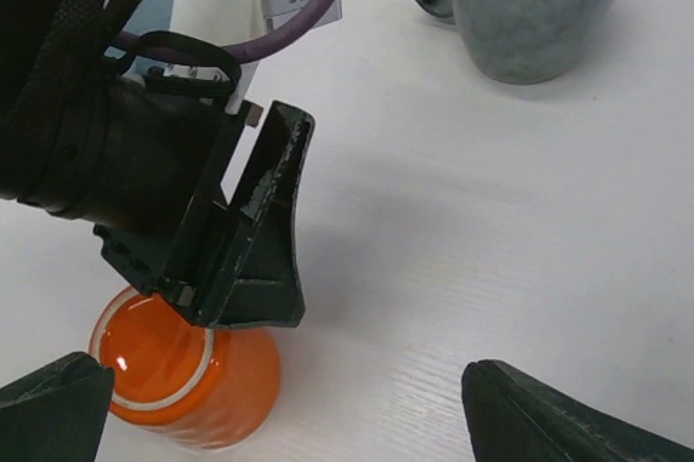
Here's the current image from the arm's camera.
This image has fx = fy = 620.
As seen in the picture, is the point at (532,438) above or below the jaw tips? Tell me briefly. The point at (532,438) appears below the jaw tips in the picture.
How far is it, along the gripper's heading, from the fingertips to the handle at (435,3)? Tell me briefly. That'd be 345 mm.
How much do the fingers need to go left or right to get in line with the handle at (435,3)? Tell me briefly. 99 mm right, roughly.
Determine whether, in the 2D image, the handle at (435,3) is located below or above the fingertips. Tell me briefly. In the 2D image, the handle at (435,3) is above the fingertips.
